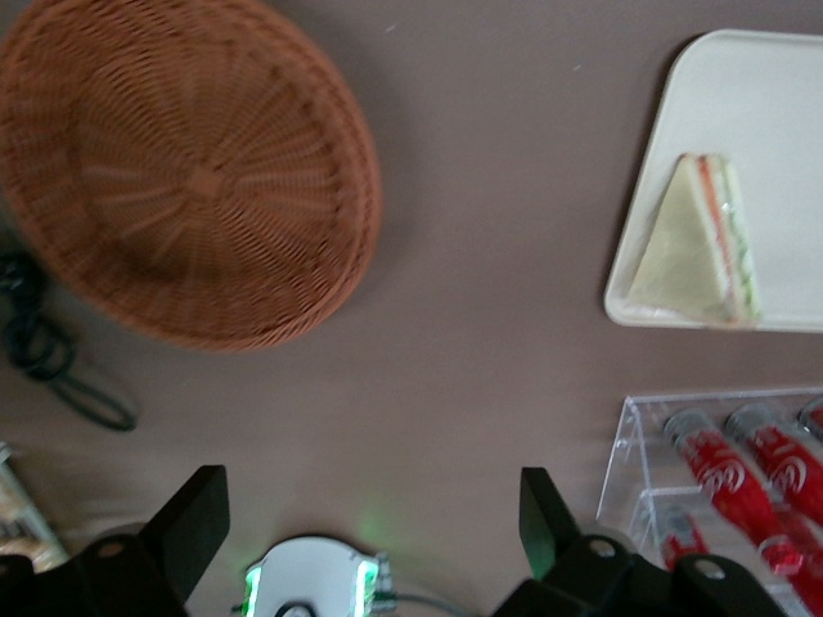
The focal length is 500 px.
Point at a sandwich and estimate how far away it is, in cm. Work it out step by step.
Location: (695, 246)
Edge pixels: (689, 318), (737, 181)
Apparent size = √((737 − 689)² + (318 − 181)²) = 145 px
Actual size ≈ 12.8 cm
Depth = focal length × actual size ÷ apparent size = 500 × 12.8 ÷ 145 = 44.1 cm
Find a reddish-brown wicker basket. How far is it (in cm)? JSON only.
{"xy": [181, 169], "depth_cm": 41.5}
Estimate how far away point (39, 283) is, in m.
0.47
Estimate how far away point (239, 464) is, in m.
0.62
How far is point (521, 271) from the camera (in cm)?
49.0
